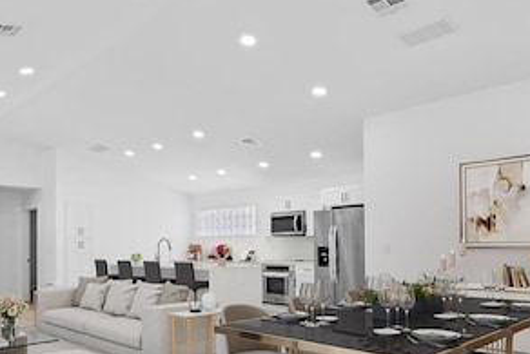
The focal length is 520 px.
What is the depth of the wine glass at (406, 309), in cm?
278.9
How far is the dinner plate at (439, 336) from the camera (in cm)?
251.4
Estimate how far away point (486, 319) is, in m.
3.021
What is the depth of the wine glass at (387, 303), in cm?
283.5
